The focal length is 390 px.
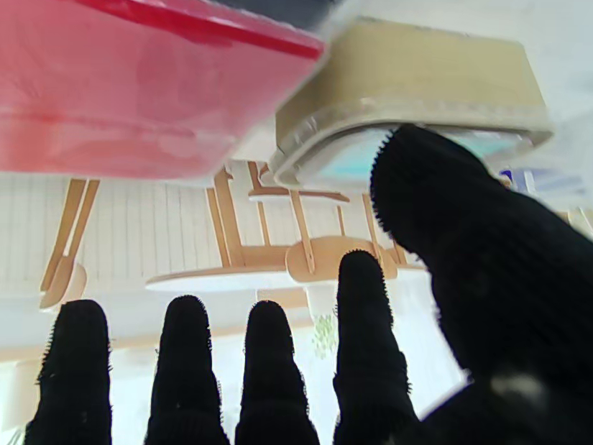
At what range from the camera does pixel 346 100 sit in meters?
0.195

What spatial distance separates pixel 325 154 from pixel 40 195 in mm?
282

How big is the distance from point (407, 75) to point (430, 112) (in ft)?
0.074

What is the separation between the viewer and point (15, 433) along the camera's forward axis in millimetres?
299

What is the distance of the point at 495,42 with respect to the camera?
0.234m

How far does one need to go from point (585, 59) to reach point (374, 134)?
17.8 cm

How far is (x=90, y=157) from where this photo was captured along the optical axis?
18.8 cm

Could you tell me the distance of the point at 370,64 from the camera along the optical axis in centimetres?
19.7

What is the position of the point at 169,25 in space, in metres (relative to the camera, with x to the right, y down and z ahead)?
(-0.036, -0.056, 0.111)

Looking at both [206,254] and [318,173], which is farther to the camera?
[206,254]

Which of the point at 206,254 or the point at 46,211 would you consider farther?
the point at 206,254

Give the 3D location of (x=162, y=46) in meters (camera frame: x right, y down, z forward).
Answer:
(-0.041, -0.054, 0.119)

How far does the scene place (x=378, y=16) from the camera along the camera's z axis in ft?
0.670

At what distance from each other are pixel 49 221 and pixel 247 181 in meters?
0.201

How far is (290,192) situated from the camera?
0.476 metres

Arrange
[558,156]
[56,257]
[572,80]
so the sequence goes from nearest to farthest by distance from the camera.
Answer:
[572,80]
[56,257]
[558,156]

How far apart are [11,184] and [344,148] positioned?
12.18 inches

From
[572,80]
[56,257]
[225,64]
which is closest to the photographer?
[225,64]

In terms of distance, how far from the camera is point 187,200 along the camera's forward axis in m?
0.415

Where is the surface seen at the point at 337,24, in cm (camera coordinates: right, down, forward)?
(2.1, -10.1, 19.9)

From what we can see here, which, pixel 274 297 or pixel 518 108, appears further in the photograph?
pixel 274 297

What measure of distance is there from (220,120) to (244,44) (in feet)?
0.162

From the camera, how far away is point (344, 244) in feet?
1.686
